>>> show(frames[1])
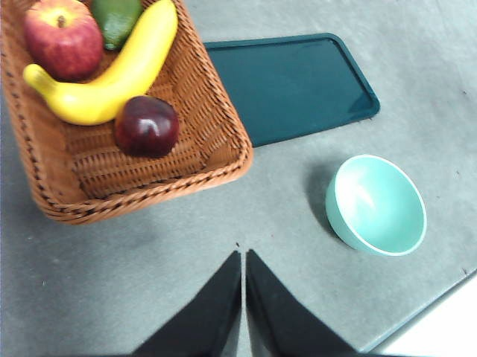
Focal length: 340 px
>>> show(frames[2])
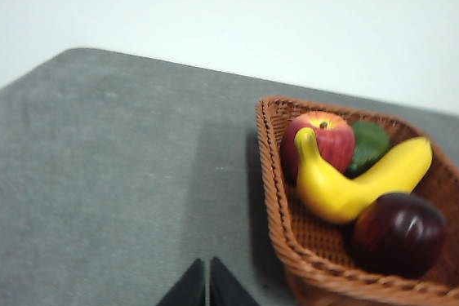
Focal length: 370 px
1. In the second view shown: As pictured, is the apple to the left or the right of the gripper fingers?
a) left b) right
b) right
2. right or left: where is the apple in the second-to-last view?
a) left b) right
a) left
